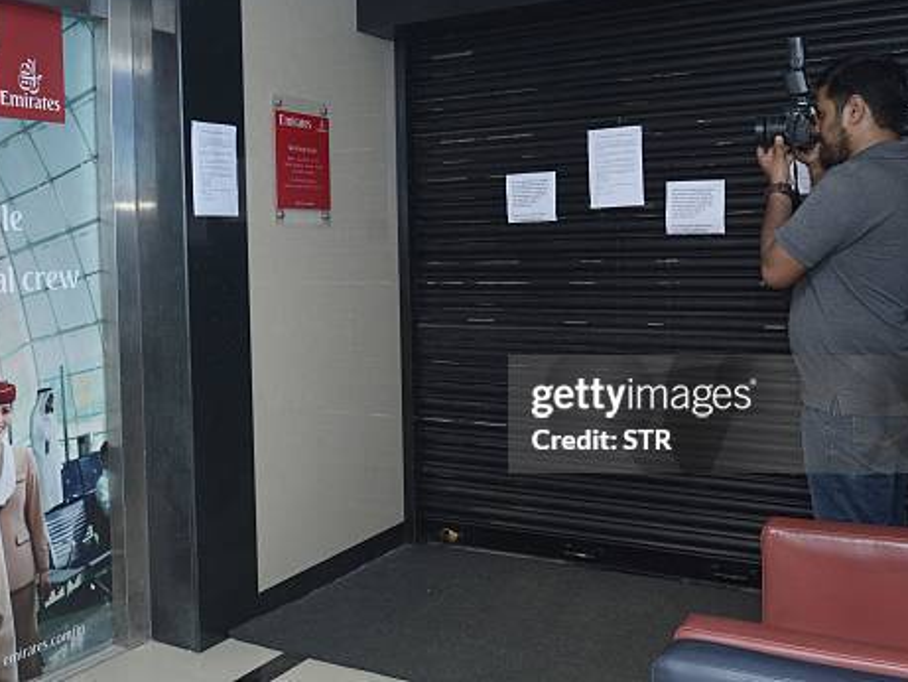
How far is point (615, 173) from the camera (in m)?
3.793
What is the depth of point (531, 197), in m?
3.965
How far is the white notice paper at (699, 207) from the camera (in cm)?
366.2
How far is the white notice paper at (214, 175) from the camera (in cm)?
320.3
